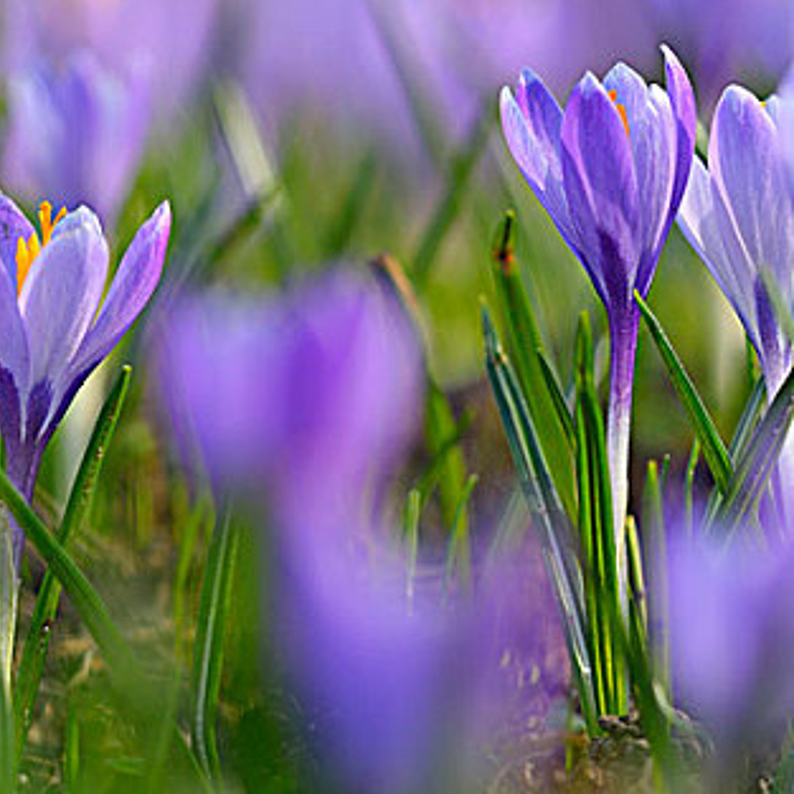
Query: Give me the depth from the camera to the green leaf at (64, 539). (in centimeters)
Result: 38.1
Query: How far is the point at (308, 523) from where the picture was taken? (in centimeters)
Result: 30.4
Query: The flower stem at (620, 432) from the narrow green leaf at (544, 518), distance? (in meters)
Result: 0.021
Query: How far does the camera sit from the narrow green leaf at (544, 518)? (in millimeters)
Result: 388
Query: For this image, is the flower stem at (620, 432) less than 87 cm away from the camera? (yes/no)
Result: yes
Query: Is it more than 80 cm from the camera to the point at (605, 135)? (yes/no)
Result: no
